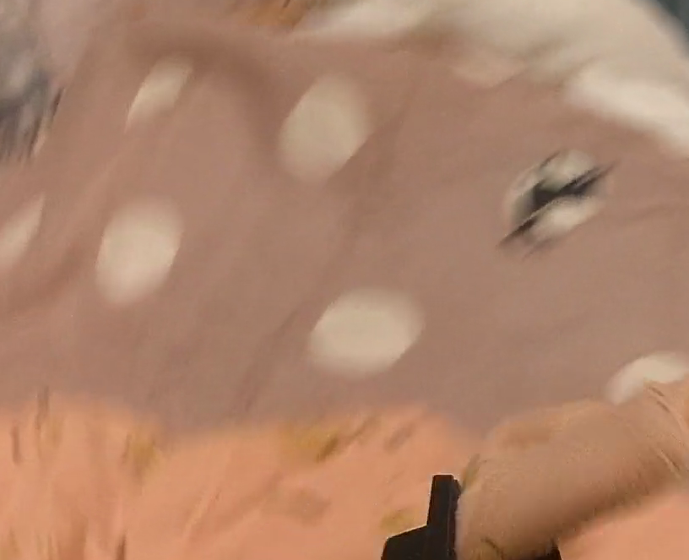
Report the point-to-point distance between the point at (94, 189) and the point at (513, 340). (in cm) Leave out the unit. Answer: 37.1
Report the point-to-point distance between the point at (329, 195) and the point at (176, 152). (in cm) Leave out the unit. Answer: 14.5
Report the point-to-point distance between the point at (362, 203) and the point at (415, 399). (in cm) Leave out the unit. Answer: 16.9
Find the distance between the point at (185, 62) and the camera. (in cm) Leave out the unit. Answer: 45.4
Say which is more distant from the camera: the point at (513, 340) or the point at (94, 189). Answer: point at (94, 189)
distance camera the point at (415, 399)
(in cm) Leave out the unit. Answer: 30.3
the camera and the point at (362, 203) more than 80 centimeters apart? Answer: No.
